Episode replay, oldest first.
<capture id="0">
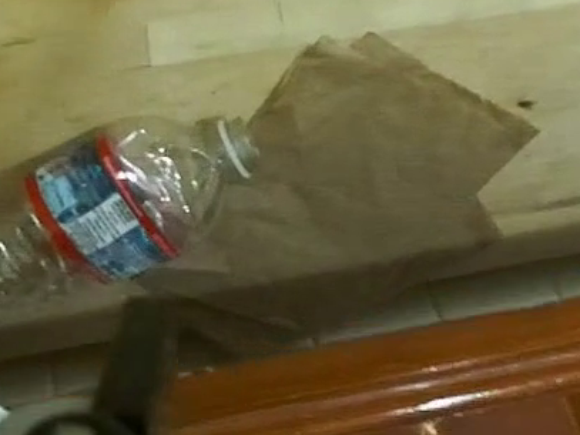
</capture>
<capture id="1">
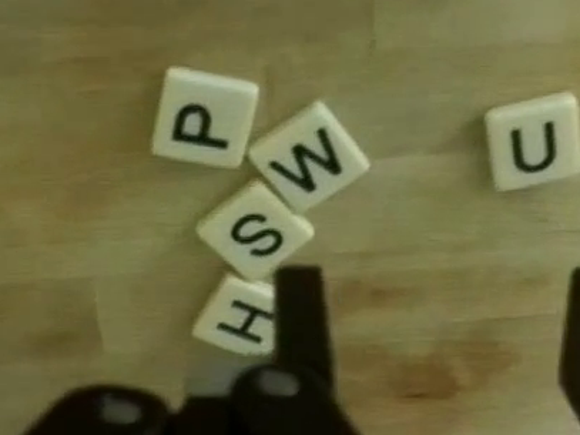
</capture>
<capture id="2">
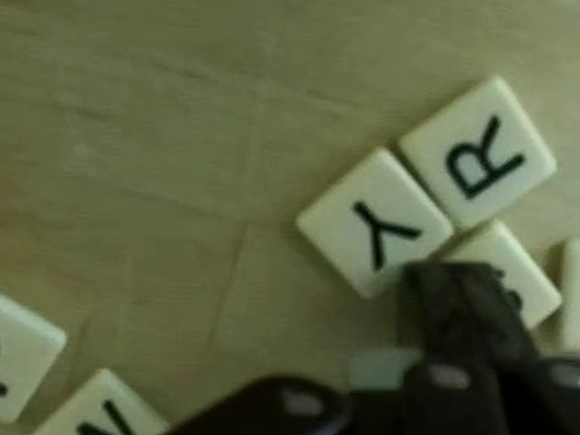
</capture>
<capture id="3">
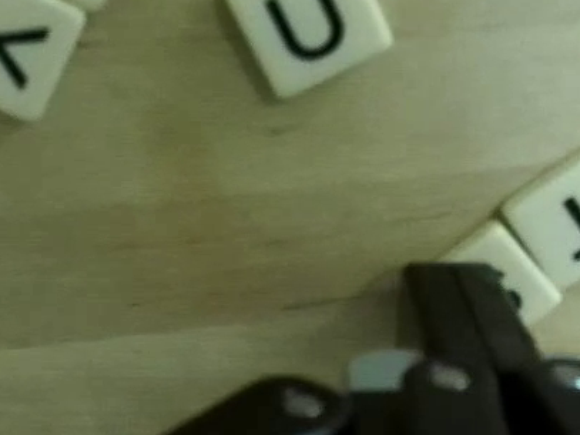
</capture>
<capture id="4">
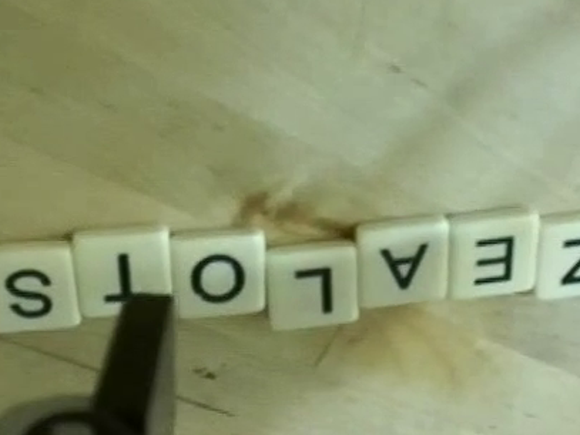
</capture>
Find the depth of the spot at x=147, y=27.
~18 centimeters

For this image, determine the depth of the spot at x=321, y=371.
~23 centimeters

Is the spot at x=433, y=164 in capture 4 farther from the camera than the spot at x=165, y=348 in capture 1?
no

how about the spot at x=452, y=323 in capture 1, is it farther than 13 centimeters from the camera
yes

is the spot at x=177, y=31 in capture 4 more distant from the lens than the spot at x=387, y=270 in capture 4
no

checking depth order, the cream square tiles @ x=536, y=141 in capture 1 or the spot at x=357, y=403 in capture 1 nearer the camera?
the cream square tiles @ x=536, y=141 in capture 1

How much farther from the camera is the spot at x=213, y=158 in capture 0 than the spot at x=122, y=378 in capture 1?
22 centimeters

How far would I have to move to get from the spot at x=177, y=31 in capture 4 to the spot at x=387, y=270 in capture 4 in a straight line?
~7 centimeters

